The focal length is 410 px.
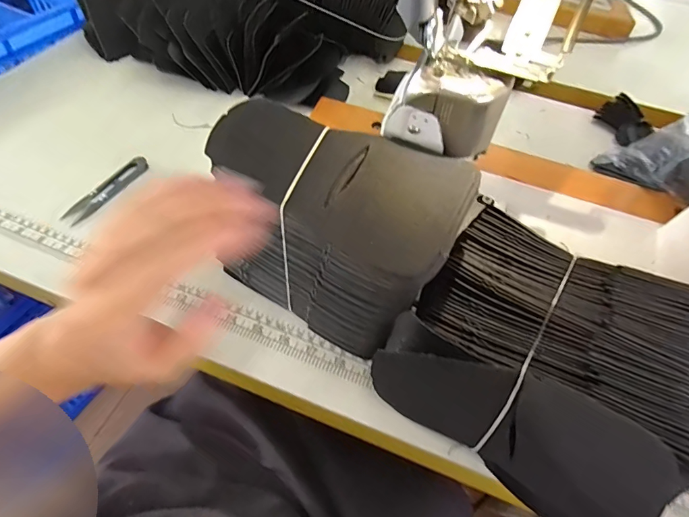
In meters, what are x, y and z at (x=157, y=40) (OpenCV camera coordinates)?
(-0.241, -0.280, 0.521)

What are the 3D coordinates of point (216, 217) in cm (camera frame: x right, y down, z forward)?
(-5.8, -1.8, 18.4)

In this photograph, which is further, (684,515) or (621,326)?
(684,515)

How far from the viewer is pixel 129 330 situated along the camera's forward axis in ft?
0.60

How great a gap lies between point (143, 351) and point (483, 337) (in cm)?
20.5

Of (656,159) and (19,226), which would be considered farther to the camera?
(656,159)

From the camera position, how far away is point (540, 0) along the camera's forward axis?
24.9cm

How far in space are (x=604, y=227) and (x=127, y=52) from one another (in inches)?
25.31

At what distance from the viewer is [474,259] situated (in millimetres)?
308

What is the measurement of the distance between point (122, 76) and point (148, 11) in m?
0.09

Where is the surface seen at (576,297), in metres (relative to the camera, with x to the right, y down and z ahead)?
(0.158, 0.027, 0.280)

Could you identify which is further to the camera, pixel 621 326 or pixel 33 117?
pixel 33 117

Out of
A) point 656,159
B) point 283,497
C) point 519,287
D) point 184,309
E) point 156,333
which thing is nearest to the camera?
point 156,333

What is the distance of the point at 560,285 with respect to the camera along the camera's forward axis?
28.4cm

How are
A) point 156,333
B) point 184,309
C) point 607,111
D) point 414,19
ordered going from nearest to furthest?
1. point 156,333
2. point 414,19
3. point 184,309
4. point 607,111

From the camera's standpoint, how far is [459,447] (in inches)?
12.02

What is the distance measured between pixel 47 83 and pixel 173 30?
178 mm

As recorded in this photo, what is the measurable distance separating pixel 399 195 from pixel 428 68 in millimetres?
84

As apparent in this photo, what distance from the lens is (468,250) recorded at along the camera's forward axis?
1.057 feet

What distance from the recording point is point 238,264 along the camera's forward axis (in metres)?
0.35

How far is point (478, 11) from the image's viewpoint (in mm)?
247

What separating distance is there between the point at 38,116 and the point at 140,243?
0.44 meters

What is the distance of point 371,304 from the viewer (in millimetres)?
285
